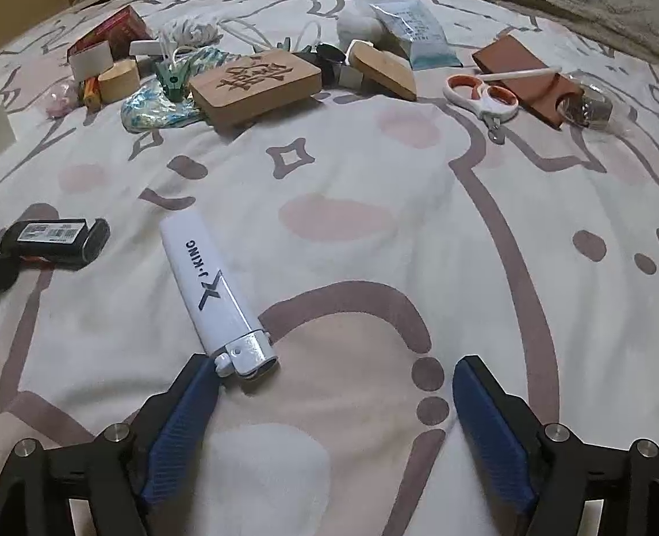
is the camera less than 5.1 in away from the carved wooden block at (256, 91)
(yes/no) No
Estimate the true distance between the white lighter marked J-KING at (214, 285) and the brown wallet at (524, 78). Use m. 0.283 m
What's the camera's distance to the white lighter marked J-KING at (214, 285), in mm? 124 mm
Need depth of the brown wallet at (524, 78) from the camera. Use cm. 23.3 cm
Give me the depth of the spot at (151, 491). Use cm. 5.9 cm
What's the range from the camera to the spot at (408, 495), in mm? 84 mm
